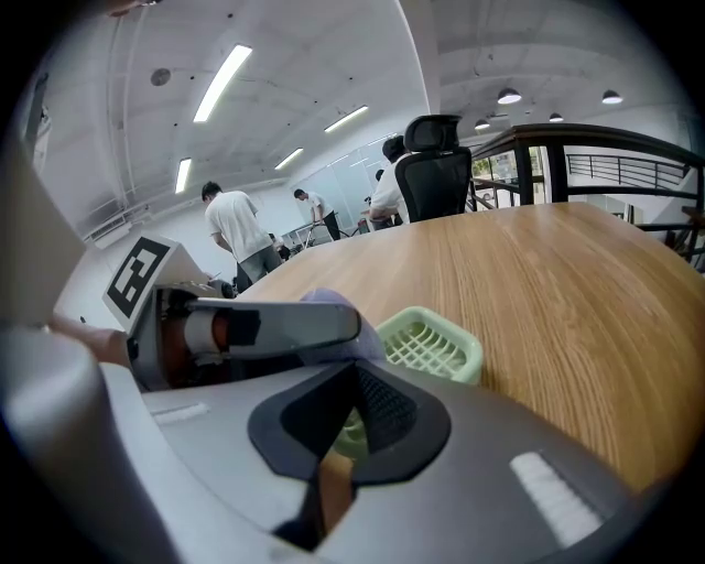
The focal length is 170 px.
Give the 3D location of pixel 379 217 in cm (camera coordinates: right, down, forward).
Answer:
(15.0, -39.6, 105.9)

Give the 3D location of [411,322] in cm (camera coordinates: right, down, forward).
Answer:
(5.2, 4.2, 15.0)

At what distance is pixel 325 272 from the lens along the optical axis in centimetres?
42.7

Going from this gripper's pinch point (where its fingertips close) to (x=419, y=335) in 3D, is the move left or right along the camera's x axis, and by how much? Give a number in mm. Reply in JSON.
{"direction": "right", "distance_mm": 64}

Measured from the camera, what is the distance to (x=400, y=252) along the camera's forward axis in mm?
365

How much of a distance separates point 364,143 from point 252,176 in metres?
3.609

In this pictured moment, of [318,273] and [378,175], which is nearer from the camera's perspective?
[318,273]

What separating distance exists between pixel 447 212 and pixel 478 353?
0.926m

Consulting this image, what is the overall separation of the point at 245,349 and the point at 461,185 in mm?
1058

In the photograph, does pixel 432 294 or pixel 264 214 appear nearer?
pixel 432 294

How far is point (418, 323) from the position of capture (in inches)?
5.85

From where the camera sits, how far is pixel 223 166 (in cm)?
355.6

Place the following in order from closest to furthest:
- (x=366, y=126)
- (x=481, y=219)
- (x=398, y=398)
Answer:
1. (x=398, y=398)
2. (x=481, y=219)
3. (x=366, y=126)

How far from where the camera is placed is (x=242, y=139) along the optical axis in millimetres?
2941

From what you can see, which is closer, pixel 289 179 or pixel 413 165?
pixel 413 165

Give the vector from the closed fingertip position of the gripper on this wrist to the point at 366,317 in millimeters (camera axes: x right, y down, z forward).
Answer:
(20, 1, 110)

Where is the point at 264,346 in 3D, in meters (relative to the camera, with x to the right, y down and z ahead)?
(-0.046, 0.035, 0.073)

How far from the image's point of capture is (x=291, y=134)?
3819mm

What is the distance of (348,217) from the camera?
16.896 ft

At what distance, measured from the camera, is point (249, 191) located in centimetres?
453.1

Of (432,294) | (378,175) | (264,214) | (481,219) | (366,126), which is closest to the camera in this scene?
(432,294)

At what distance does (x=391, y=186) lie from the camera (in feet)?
2.953

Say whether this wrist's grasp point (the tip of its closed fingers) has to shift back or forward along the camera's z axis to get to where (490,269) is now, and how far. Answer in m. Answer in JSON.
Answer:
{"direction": "forward", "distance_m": 0.094}

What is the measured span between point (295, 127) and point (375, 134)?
2219 millimetres

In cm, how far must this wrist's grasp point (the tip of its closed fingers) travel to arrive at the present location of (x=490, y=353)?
12.3

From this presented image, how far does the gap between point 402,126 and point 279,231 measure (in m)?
4.958
